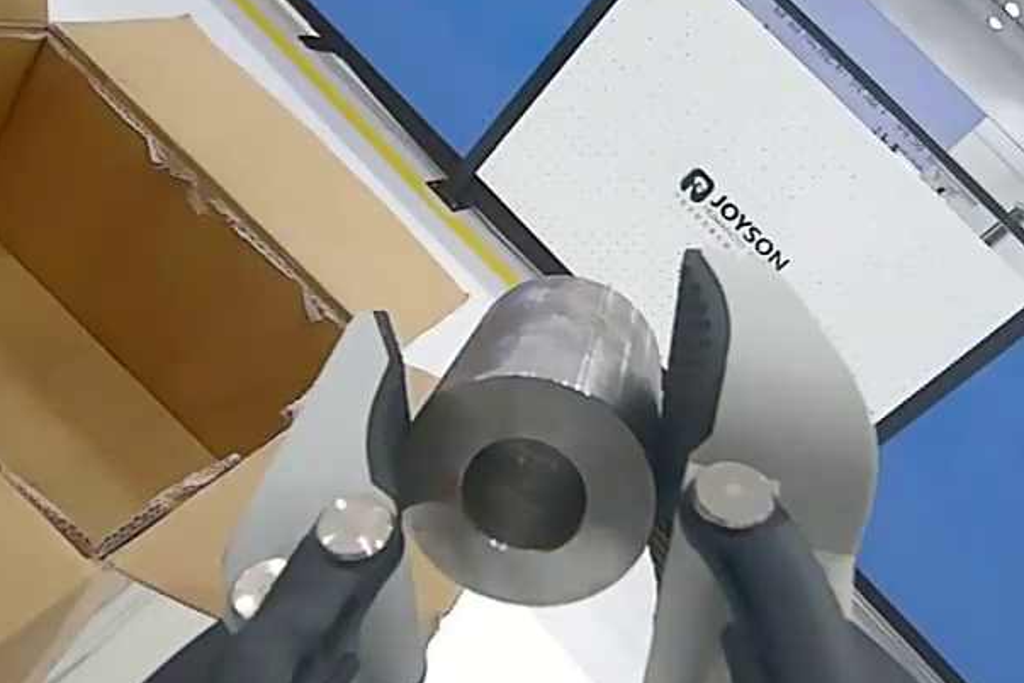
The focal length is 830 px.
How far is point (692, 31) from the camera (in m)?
2.460
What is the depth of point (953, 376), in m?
2.386
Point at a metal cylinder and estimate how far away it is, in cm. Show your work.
Location: (527, 466)
Edges: (409, 433), (650, 445)
Apparent size = √((650 − 409)² + (445 − 433)²) = 241 px
Physical size ≈ 3.3 cm
Depth = focal length × physical size ÷ apparent size = 830 × 3.3 ÷ 241 = 11.4 cm
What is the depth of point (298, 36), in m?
2.743
